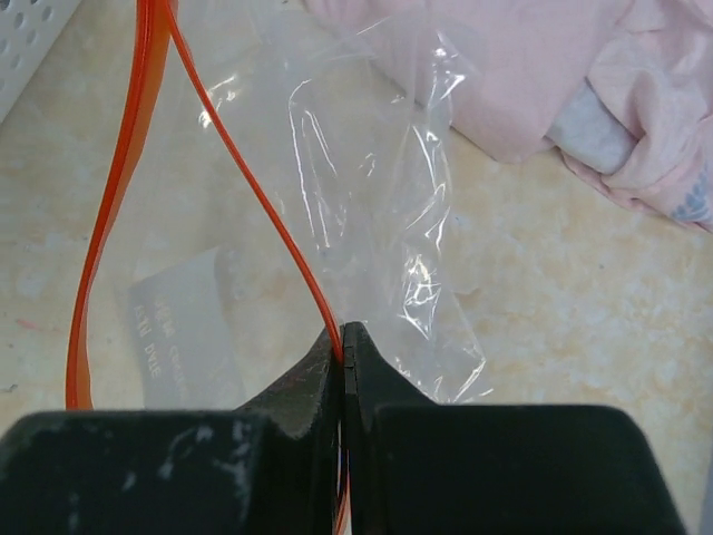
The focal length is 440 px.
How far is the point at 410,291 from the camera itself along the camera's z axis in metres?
0.306

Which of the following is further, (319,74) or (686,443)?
(686,443)

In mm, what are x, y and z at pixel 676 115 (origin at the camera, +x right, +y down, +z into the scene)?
(221, -107, 298)

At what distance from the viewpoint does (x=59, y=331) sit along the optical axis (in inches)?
9.53

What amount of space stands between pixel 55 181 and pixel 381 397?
246 millimetres

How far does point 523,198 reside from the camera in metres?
0.337

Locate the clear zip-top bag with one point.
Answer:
(357,213)

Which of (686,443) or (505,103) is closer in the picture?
(505,103)

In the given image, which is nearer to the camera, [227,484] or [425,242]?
[227,484]

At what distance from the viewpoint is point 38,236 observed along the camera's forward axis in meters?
0.240

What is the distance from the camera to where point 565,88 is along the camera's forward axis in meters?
0.272

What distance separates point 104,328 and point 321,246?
0.137 m

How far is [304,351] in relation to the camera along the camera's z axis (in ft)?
0.933

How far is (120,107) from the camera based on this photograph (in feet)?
0.828

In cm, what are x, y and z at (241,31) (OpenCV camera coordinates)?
(-7.3, -15.1, 27.4)

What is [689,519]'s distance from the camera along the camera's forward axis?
0.390m

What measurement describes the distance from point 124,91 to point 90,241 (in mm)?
90

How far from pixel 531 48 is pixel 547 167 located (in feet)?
0.351
